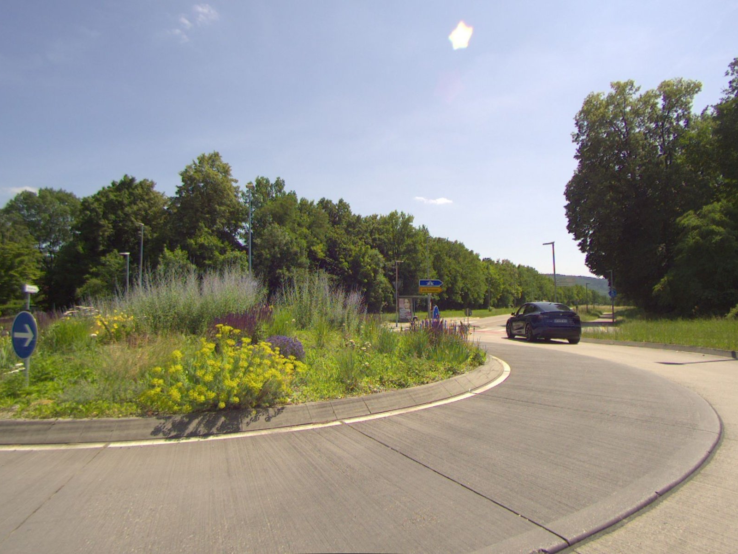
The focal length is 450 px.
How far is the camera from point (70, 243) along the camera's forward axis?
50885mm

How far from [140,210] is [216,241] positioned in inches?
504

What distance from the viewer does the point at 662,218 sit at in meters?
43.3

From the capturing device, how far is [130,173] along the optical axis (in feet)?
183

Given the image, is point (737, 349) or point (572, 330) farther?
point (572, 330)

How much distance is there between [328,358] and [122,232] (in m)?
52.9

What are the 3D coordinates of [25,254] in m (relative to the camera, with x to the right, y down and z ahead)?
(-36.21, -2.31, 46.53)

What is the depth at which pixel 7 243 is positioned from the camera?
146 feet

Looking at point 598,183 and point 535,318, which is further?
point 598,183

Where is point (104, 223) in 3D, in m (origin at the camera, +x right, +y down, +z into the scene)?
(-30.39, -5.89, 51.00)

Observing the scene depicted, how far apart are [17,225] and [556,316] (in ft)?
202

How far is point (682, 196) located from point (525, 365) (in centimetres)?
3969

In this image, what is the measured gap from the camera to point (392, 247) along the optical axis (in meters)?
72.6

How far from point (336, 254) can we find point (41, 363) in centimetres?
5451

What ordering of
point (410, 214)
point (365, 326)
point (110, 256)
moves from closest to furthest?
point (365, 326) → point (110, 256) → point (410, 214)

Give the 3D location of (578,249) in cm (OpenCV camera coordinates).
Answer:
(2092, -258, 4622)

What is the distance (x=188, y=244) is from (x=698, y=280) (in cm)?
4628

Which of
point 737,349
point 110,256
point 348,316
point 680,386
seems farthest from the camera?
point 110,256

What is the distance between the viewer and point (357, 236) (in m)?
63.5

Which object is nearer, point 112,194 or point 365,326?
point 365,326

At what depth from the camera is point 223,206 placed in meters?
50.4

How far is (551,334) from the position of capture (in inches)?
679

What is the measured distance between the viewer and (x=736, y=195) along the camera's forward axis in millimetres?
45703
